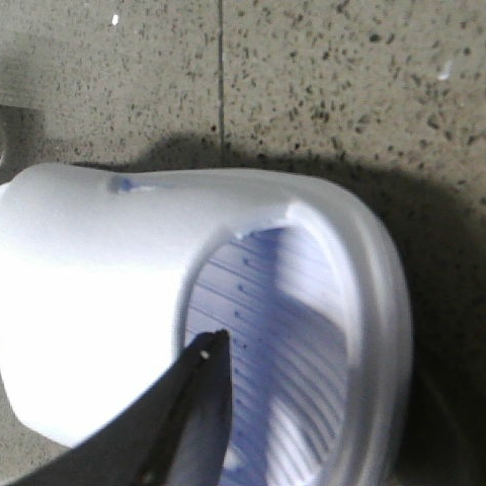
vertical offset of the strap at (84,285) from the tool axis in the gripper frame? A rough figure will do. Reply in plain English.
In the gripper frame, the vertical correction needed to align with the strap at (84,285) is 7 mm up.
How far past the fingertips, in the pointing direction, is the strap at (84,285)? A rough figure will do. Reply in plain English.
Along where the gripper points, the separation between its tips and the strap at (84,285) is 29 mm.
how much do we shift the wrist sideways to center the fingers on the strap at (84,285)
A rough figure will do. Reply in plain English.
Laterally, the strap at (84,285) lies away from the gripper tips by 62 mm left.
